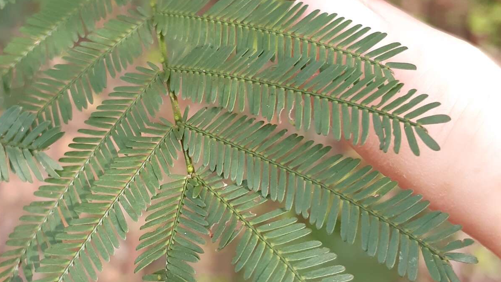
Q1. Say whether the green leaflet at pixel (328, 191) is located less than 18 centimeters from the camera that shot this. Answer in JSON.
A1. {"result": true}

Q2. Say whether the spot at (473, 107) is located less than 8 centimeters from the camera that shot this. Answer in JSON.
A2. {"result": false}

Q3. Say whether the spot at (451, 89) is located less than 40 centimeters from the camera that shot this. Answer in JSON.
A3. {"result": true}

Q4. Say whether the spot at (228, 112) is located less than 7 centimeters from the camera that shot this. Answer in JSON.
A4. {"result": false}

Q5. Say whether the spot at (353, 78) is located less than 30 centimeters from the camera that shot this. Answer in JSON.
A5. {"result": true}

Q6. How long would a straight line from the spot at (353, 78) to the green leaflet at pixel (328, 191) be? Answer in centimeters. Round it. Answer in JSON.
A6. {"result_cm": 2}

